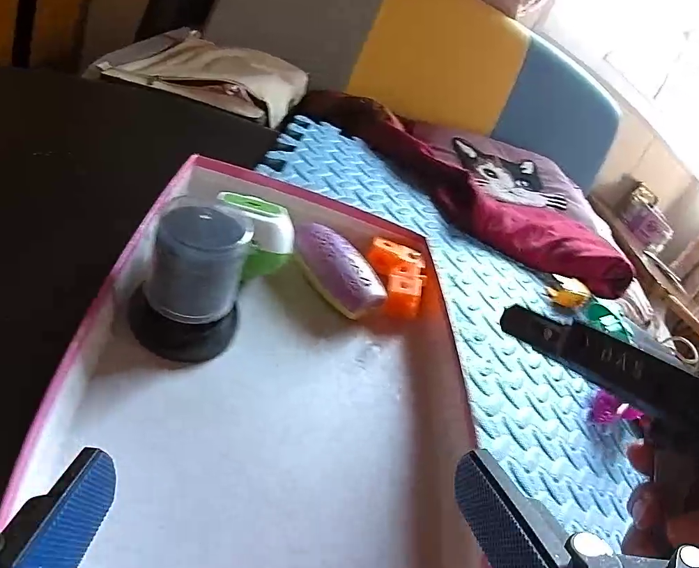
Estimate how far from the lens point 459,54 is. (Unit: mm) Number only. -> 925
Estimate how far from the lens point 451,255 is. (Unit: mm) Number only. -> 405
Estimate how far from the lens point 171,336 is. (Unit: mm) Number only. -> 180
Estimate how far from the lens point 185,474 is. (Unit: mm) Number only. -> 152
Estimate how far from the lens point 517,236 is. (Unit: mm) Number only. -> 474
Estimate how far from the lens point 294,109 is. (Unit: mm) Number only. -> 750
